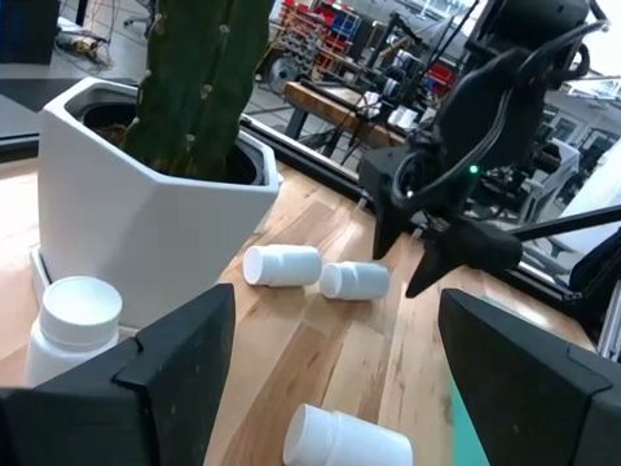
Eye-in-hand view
**Question:** Nearer to camera: the surface at (43, 154), or the surface at (514, 259)?
(a) the surface at (43, 154)
(b) the surface at (514, 259)
**Answer:** (a) the surface at (43, 154)

**Question:** Tell me the distance between the surface at (277, 422) and the surface at (220, 364).
(a) 2 inches
(b) 4 inches
(c) 8 inches
**Answer:** (c) 8 inches

**Question:** So how far away from us is the surface at (522, 332) in this picture? [inches] A rough figure will do.
**Answer:** 3 inches.

**Question:** Compute the norm of the vector from the surface at (43, 154) to the surface at (514, 259).
(a) 13 inches
(b) 7 inches
**Answer:** (a) 13 inches

